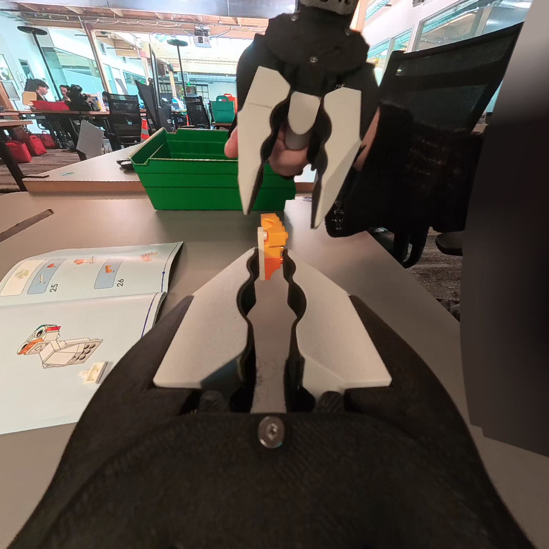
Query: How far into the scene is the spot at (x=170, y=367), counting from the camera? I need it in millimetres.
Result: 67 millimetres.
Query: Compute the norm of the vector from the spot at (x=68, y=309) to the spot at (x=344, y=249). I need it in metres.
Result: 0.341 metres.
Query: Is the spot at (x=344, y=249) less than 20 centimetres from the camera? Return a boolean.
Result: False
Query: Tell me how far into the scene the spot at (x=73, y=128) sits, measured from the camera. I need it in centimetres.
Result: 335.9 centimetres.
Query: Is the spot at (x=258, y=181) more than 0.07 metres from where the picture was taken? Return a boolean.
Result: True
